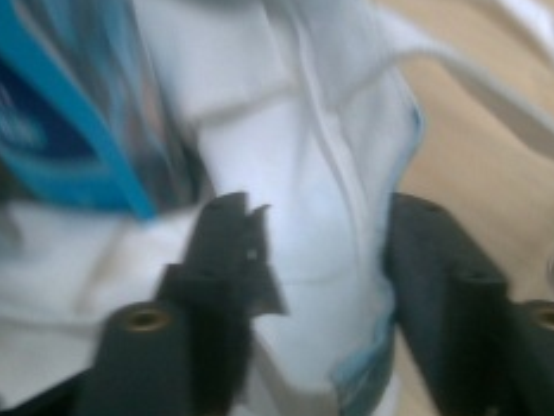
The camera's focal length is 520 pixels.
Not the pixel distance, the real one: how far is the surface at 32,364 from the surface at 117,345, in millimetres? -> 174 mm
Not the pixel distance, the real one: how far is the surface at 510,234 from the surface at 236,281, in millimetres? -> 186 mm
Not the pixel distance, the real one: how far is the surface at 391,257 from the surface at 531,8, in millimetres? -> 267 mm
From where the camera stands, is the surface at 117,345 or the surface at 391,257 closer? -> The surface at 117,345
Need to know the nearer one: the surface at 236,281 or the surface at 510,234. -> The surface at 236,281
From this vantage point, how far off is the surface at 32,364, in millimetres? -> 211 mm
